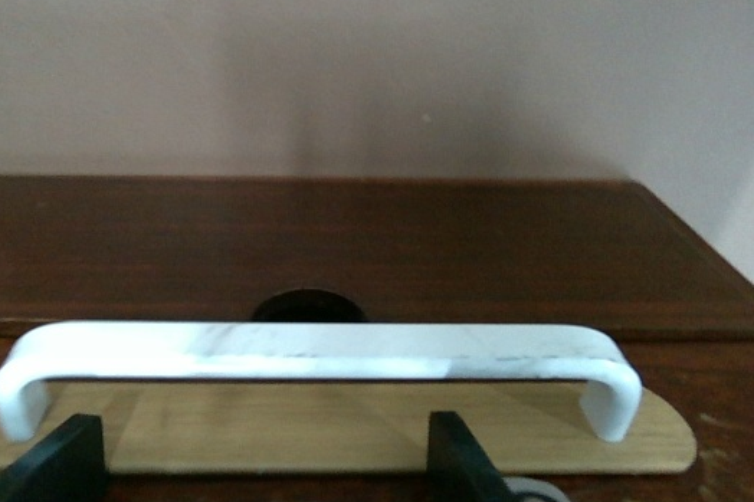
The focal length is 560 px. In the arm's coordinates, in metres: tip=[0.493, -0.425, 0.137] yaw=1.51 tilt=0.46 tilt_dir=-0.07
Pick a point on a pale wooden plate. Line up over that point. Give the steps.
Pale wooden plate: at (308, 429)
Going straight down, the gripper lands at: (278, 193)
Error right in the picture ~ 0.013 m
Error up in the picture ~ 0.012 m (as if seen from straight overhead; perspective puts the point's pixel below the landing spot)
Picture right, in the arm's axes = (cos(yaw), sin(yaw)) = (cos(1.51), sin(1.51)) = (0.061, 0.998)
Picture up, in the arm's axes = (-sin(yaw), cos(yaw)) = (-0.998, 0.061)
Move = error right * picture right + error up * picture up = 0.013 * (0.061, 0.998) + 0.012 * (-0.998, 0.061) = (-0.011, 0.014) m
Target = tip + move = (0.493, -0.425) + (-0.011, 0.014) = (0.482, -0.411) m
Length of the move = sqrt((-0.011)**2 + 0.014**2) = 0.018 m
Lined up before the move (within 0.02 m)? 0.018 < 0.02, so yes
